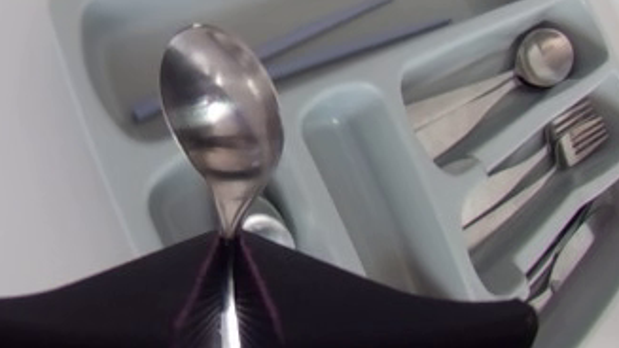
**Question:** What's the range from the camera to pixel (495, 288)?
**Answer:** 7.6 in

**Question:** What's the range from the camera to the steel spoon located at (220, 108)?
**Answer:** 3.6 in

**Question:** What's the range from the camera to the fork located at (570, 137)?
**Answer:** 11.4 in

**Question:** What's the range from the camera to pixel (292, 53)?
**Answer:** 8.7 in

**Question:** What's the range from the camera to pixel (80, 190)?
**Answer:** 6.7 in

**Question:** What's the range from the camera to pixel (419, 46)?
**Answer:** 7.7 in

